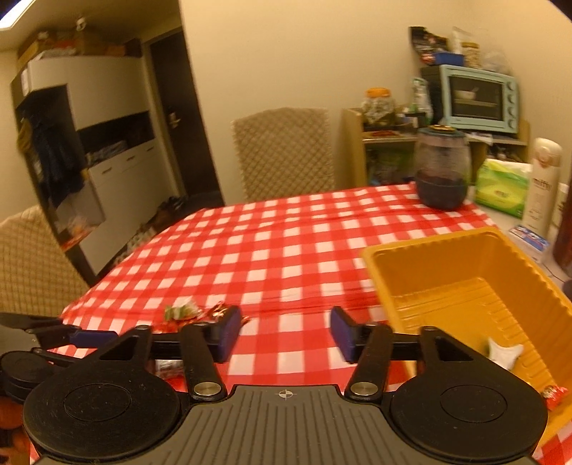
For the log: distance between the spot at <252, 301> and the tray at <465, 286>? Reply in plain English. -> Just about 0.292m.
How far away from the viewer does the tray at <465, 286> sit? Reply in plain English. -> The depth is 0.297m.
Which object lies further away from the lens, the spot at <490, 176> or the spot at <302, 161>? Reply in plain English. -> The spot at <302, 161> is the farther one.
